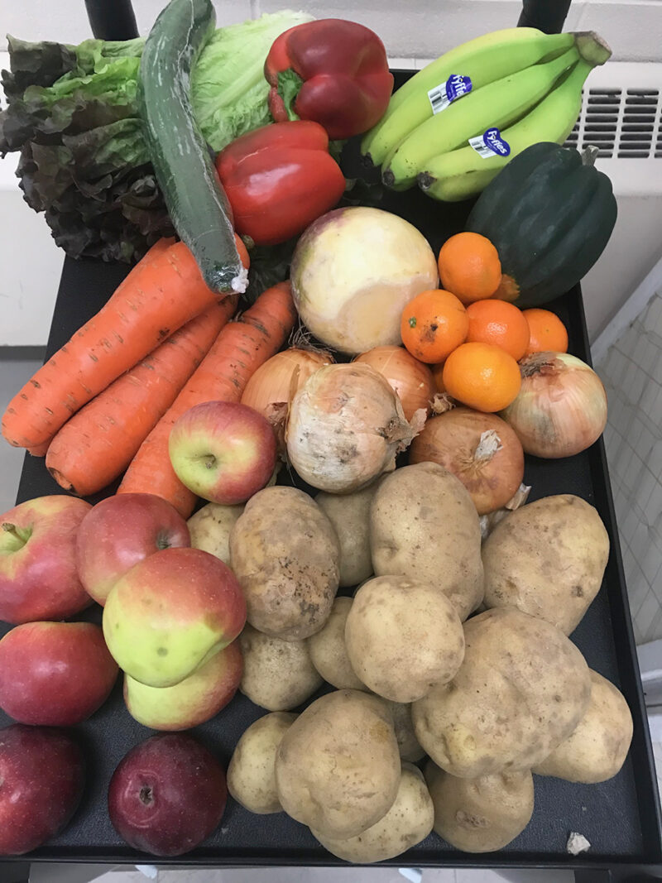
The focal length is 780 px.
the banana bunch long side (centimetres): 20
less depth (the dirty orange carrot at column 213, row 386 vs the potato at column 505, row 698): potato
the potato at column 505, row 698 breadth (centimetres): 9
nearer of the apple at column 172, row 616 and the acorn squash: apple
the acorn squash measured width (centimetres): 12
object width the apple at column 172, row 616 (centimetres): 8
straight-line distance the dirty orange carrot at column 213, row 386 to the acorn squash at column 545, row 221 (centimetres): 26
